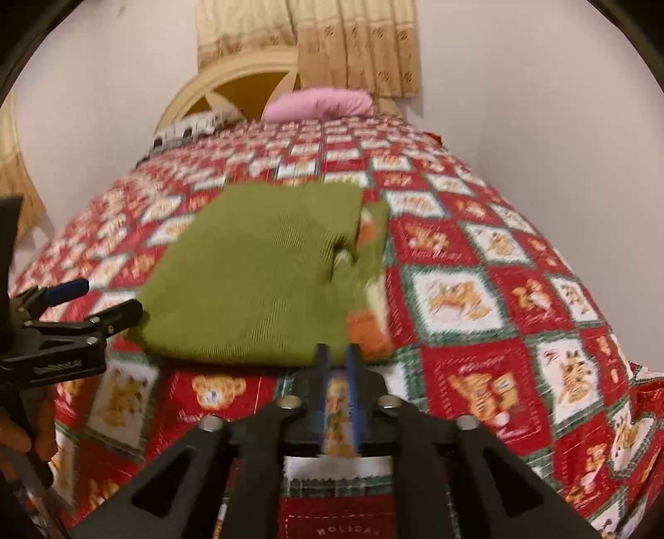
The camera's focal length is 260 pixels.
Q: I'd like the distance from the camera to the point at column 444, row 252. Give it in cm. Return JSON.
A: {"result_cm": 25.4}
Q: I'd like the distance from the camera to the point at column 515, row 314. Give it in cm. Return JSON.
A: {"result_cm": 18.4}
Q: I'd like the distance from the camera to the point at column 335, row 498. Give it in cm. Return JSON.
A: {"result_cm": 9.8}
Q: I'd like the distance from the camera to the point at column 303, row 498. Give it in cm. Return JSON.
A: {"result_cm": 9.9}
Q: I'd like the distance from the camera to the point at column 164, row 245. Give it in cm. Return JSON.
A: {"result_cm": 31.3}
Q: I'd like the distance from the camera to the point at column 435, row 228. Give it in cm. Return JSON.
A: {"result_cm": 28.9}
